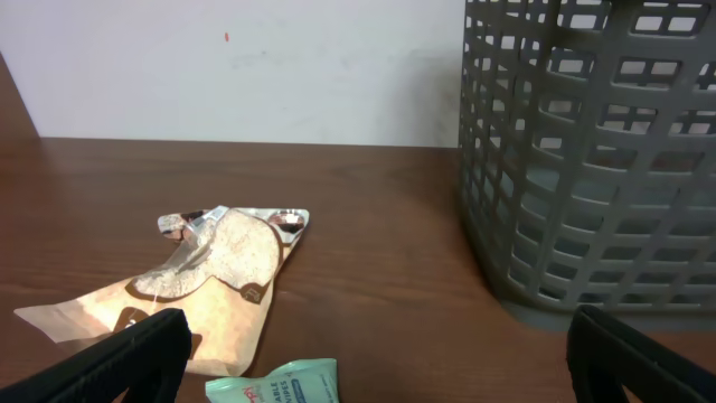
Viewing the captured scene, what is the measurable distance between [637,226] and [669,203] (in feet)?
0.07

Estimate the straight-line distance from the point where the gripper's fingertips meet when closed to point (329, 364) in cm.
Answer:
18.1

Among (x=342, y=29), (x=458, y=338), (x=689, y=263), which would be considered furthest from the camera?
(x=342, y=29)

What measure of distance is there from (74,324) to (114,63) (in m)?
0.46

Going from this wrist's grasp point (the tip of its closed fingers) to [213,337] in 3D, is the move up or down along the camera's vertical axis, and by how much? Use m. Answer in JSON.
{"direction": "down", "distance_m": 0.069}

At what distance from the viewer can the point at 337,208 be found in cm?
45.3

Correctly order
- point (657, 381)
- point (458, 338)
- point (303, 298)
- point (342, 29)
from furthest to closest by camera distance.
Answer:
point (342, 29) > point (303, 298) > point (458, 338) > point (657, 381)

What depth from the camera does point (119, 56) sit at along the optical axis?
21.63 inches

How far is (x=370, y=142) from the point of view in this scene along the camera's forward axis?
2.010 ft

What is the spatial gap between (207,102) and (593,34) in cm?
55.3

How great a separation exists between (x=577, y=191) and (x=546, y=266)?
60 millimetres

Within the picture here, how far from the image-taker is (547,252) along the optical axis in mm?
248

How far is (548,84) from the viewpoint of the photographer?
0.20 metres

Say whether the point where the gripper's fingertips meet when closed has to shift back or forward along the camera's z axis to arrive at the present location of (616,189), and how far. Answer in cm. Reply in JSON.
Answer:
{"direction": "forward", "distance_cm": 11.3}

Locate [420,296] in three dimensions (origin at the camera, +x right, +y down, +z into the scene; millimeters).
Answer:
(54, 85, 331)

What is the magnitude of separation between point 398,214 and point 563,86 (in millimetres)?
270

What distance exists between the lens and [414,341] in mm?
290

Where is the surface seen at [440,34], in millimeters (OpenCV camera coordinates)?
(113, -241, 517)

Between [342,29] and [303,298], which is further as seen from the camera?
[342,29]

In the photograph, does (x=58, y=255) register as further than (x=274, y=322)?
Yes

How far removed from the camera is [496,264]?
0.31 m

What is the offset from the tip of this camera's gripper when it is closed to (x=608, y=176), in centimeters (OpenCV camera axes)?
(14.0, -4.9, 10.7)

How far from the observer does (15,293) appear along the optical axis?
323 millimetres

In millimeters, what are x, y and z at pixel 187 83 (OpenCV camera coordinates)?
(-273, -187, 568)

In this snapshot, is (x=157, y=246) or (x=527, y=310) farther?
(x=157, y=246)

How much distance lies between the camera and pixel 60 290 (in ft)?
1.08

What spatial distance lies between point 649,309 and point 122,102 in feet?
2.38
